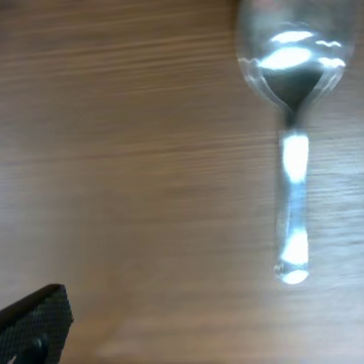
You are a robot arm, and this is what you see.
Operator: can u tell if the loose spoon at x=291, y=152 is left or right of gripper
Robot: right
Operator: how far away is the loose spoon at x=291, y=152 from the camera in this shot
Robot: 173mm
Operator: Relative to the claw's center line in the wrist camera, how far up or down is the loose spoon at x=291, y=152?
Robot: 13mm up
